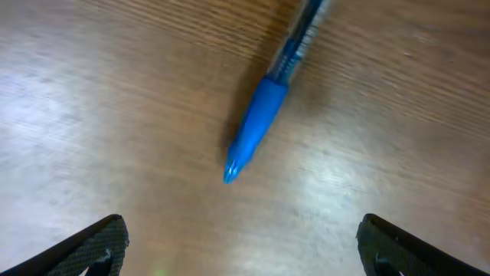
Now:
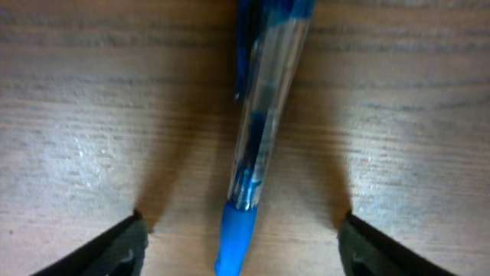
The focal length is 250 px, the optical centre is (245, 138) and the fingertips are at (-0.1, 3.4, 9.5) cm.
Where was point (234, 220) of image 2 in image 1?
[267, 93]
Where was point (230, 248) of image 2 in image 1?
[253, 124]
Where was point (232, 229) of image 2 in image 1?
[262, 103]
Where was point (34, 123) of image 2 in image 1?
out of view
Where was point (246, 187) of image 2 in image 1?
[290, 57]
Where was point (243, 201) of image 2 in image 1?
[282, 71]
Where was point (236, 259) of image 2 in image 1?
[254, 139]
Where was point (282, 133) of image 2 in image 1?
[324, 26]
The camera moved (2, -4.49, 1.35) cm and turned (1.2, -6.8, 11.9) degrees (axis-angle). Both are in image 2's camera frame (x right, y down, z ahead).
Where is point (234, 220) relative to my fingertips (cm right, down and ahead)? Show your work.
In image 1: (267, 93)
Lens distortion: small
With the camera's turn undone = (267, 93) rotated by (-1.2, 6.8, -11.9) degrees = (288, 91)
Parallax in y = 91 - 220 = -129 px
Pixels from centre = 91 - 138 = -47 px
Depth = (focal length * move down - pixels from centre * move ahead) / parallax = (250 * (-4.49) - (-47) * 1.35) / (-129) = (-1122.5 - (-63.45)) / (-129) = -1059.05 / (-129) = 8.2 cm
Right of the camera = (x - centre x) * depth / focal length = (234 - 245) * 8.2 / 250 = -0.4 cm
Down from the camera = (y - centre y) * depth / focal length = (220 - 138) * 8.2 / 250 = 2.7 cm
From the fingertips = (right, down, depth) - fingertips = (-0.4, 2.7, 8.2) - (-0.1, 3.4, 9.5) = (-0.3, -0.7, -1.3) cm
Would the fingertips close on that exact spot? maybe
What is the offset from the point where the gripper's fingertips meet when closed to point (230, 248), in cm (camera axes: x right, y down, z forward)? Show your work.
In image 1: (253, 124)
Lens distortion: small
With the camera's turn undone = (253, 124) rotated by (-1.2, 6.8, -11.9) degrees = (280, 125)
Parallax in y = 125 - 248 = -123 px
Pixels from centre = 125 - 138 = -13 px
Depth = (focal length * move down - pixels from centre * move ahead) / parallax = (250 * (-4.49) - (-13) * 1.35) / (-123) = (-1122.5 - (-17.55)) / (-123) = -1104.95 / (-123) = 9.0 cm
Right of the camera = (x - centre x) * depth / focal length = (230 - 245) * 9.0 / 250 = -0.5 cm
Down from the camera = (y - centre y) * depth / focal length = (248 - 138) * 9.0 / 250 = 4.0 cm
From the fingertips = (right, down, depth) - fingertips = (-0.5, 4.0, 9.0) - (-0.1, 3.4, 9.5) = (-0.4, 0.6, -0.5) cm
Would the fingertips close on that exact spot? yes
